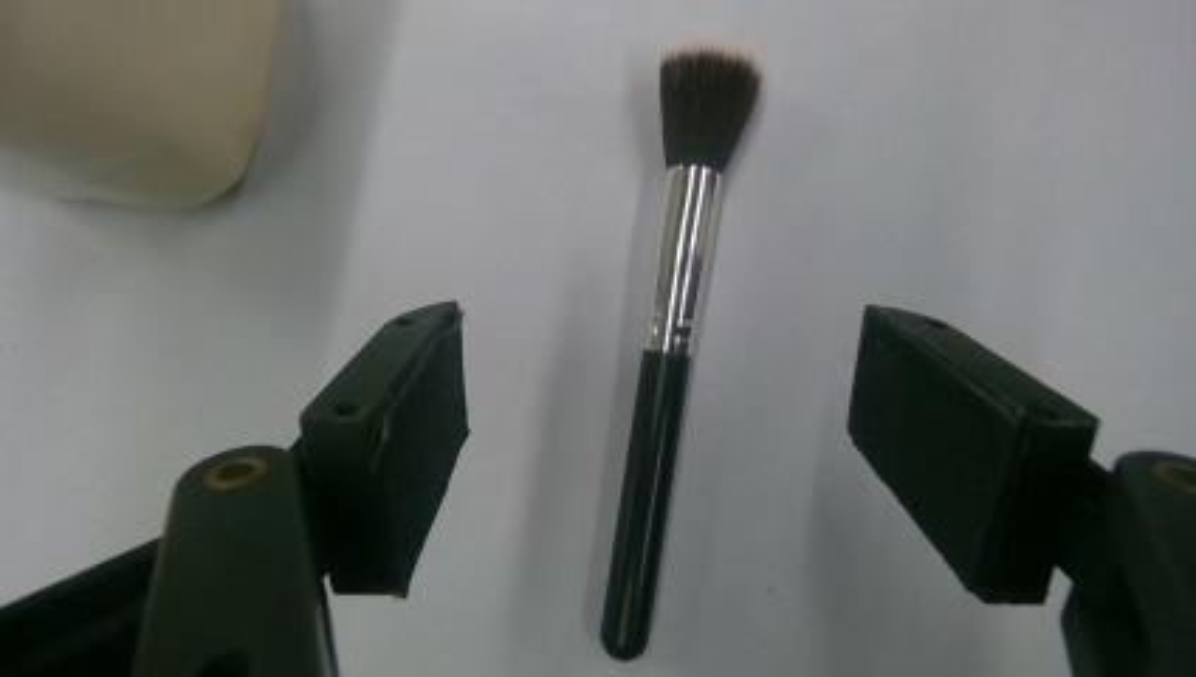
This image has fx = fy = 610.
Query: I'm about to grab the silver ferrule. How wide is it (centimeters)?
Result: approximately 1.3 cm
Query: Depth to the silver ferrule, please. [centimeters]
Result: approximately 15.2 cm
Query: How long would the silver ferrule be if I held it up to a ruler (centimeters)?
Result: approximately 4.7 cm
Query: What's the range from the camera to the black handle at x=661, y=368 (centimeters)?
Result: approximately 14.8 cm
